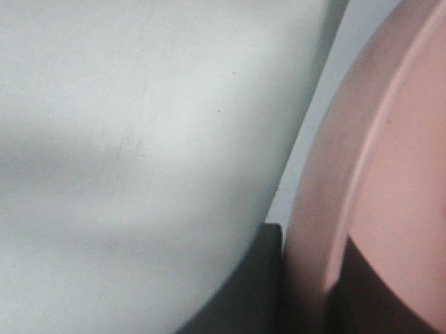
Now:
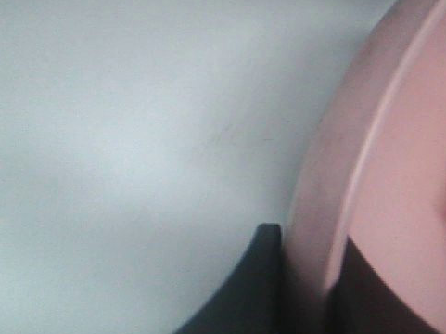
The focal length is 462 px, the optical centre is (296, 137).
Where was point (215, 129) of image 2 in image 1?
[107, 145]
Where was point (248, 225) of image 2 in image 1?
[187, 263]
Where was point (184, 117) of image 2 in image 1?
[51, 137]
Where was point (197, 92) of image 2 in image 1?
[62, 97]
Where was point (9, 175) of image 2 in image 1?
out of view
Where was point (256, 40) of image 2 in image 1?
[144, 2]
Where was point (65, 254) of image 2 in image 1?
out of view
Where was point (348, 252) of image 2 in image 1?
on the gripper
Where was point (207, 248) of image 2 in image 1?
[132, 307]
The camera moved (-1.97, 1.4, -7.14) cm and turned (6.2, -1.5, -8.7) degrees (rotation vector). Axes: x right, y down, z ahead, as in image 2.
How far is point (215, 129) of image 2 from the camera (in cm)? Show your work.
Same point in image 1: (107, 145)
Lens distortion: small
Without the rotation = (107, 145) rotated by (-6.2, 1.5, 8.7) degrees = (117, 167)
Disparity in x = 117 − 215 = -98 px
Pixels from centre = 117 − 296 = -179 px
Depth = (focal length × move right − pixels from centre × move ahead) / disparity = (462 × (-1.97) − (-179) × (-7.14)) / (-98) = (-910.14 − 1278.06) / (-98) = -2188.2 / (-98) = 22.3 cm
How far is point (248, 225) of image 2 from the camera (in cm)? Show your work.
Same point in image 1: (187, 263)
Lens distortion: small
Without the rotation = (187, 263) rotated by (-6.2, 1.5, 8.7) degrees = (174, 300)
Disparity in y = 300 − 225 = 75 px
Pixels from centre = 300 − 137 = 163 px
Depth = (focal length × move down − pixels from centre × move ahead) / disparity = (462 × 1.4 − 163 × (-7.14)) / 75 = (646.8 − (-1163.82)) / 75 = 1810.62 / 75 = 24.1 cm
